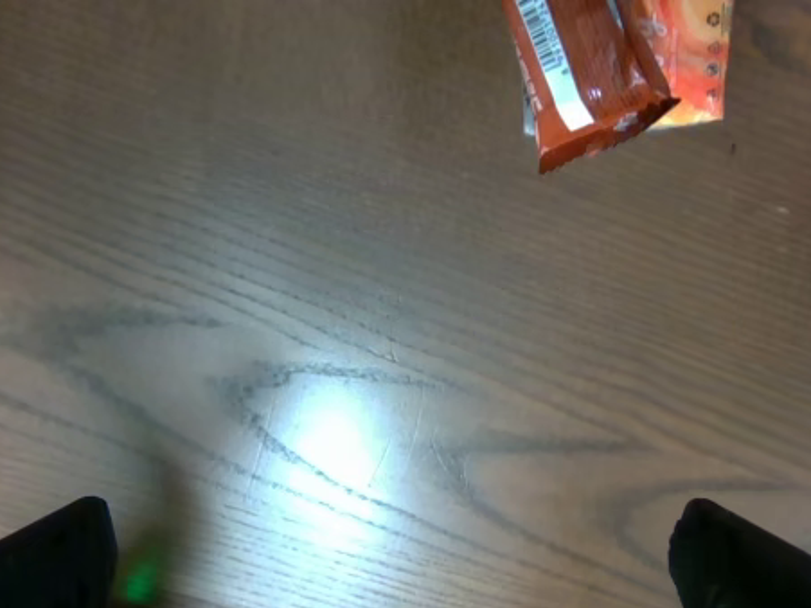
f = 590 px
Where's the small orange packet at pixel [596, 87] relative to the claw, left or right? Tell me briefly.

Right for the small orange packet at pixel [596, 87].

In the direction the fingers point, how far is the small orange packet at pixel [596, 87] ahead of the jaws? Tell me briefly.

Roughly 145 mm.

Does pointing the jaws straight at the small orange packet at pixel [596, 87] require an upward or a downward shift in the gripper camera image? Tell me briefly.

The gripper should go up.

